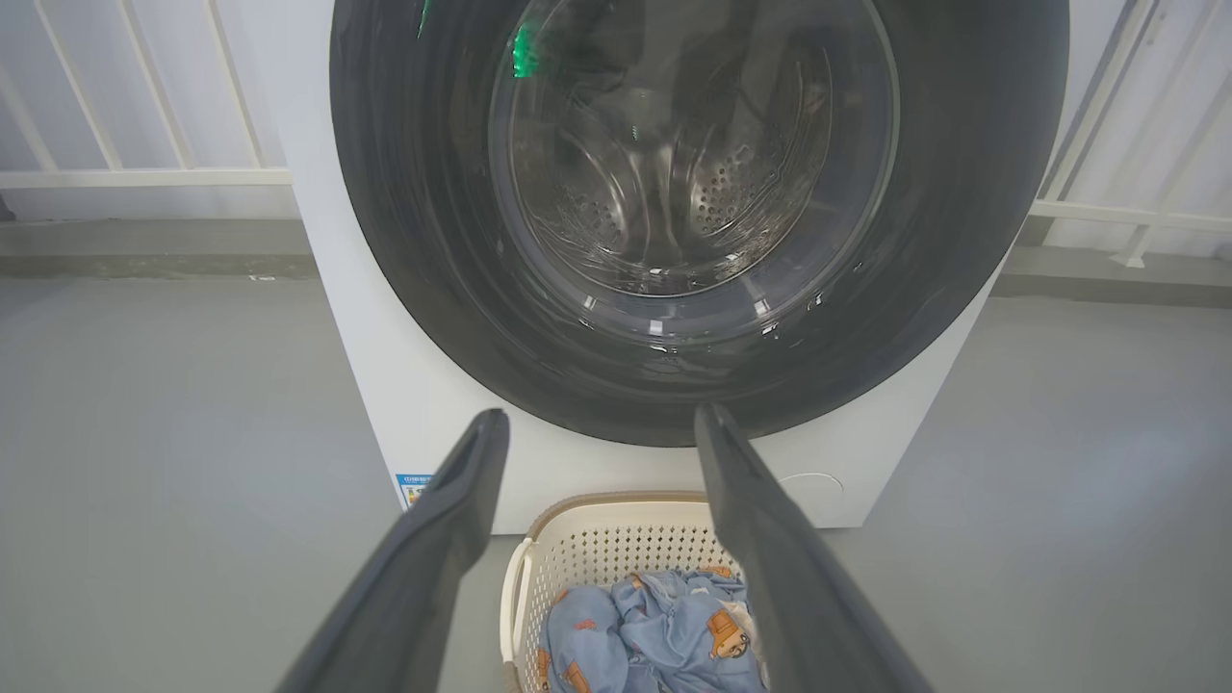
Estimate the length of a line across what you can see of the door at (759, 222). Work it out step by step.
Real size ≈ 45.2 cm
Edges: (359, 222), (1020, 222)
Size in the image = 1020 − 359 = 661 px
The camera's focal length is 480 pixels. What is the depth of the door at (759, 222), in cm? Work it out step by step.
Depth = focal length × real size / size in the image = 480 × 45.2 / 661 = 32.8 cm
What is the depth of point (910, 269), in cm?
35.7
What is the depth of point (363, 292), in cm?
39.4
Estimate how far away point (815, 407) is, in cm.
41.6
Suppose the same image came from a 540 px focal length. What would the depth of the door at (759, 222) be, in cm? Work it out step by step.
Depth = focal length × real size / size in the image = 540 × 45.2 / 661 = 36.9 cm
